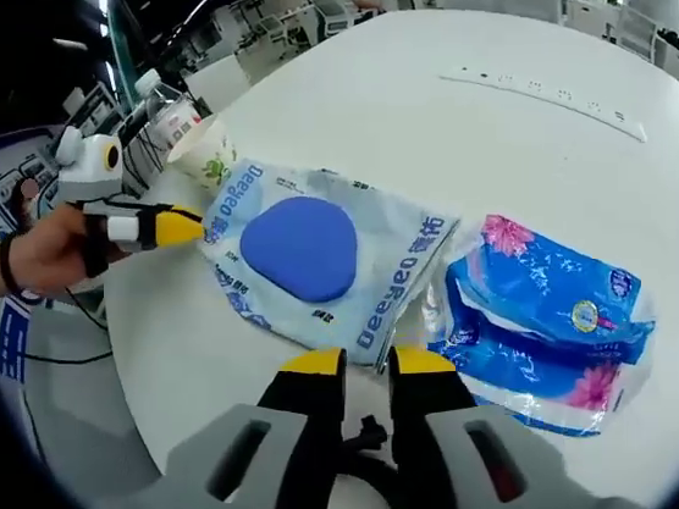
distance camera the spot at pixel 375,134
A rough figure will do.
24 cm

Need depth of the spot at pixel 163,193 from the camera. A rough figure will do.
38 cm

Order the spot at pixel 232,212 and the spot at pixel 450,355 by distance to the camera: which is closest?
the spot at pixel 450,355

